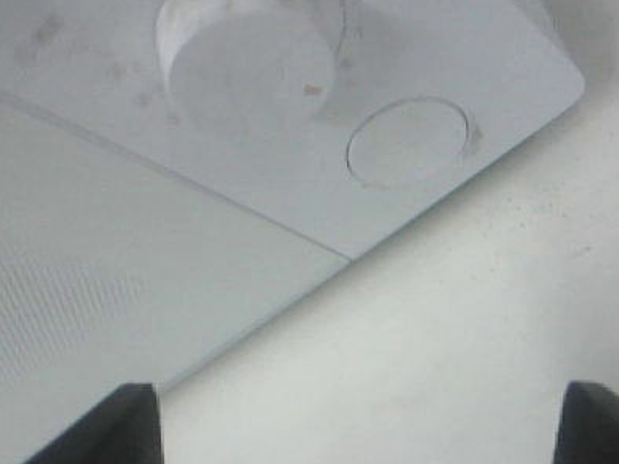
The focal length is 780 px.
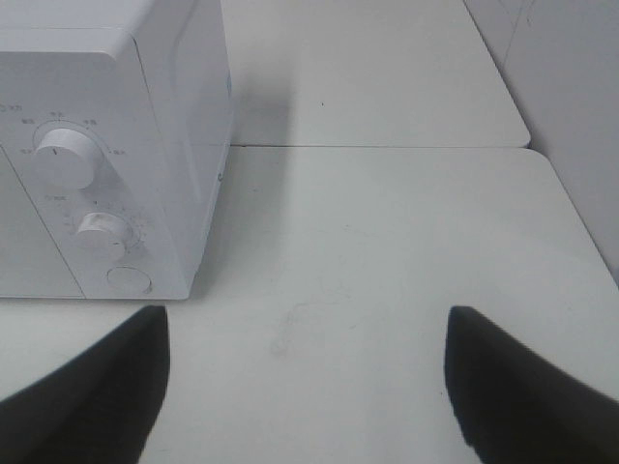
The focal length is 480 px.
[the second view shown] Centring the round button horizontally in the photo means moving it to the right.
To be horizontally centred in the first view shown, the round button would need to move left.
